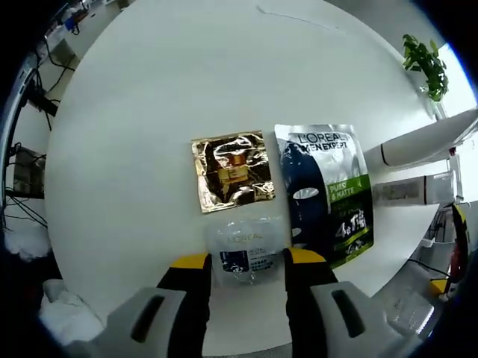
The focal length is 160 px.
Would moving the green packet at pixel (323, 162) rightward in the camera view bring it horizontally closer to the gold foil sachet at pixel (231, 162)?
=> no
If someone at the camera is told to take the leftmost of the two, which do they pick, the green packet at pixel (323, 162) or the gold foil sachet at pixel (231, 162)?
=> the gold foil sachet
